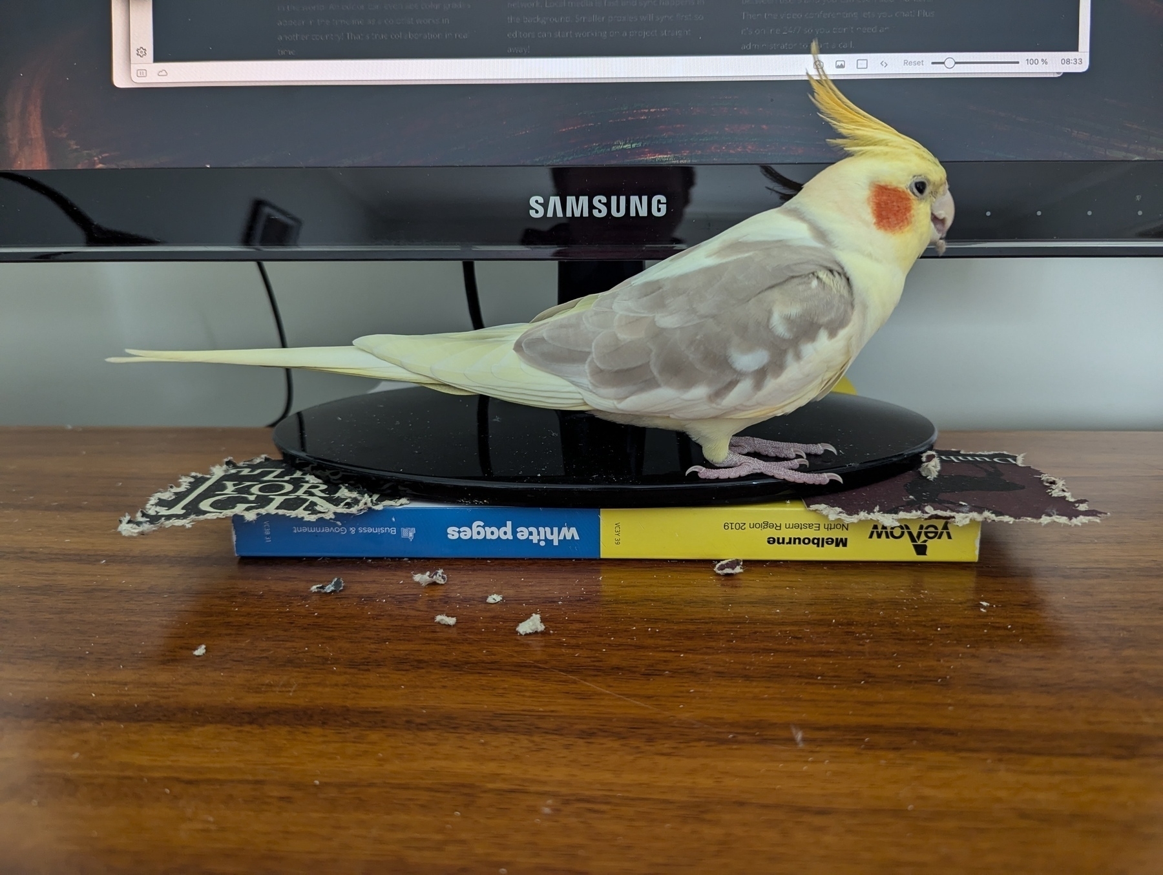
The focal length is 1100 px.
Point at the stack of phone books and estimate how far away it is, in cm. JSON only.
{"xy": [606, 536], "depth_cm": 40.1}
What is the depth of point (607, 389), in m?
0.39
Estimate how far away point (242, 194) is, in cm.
45.3
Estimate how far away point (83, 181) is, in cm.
45.4
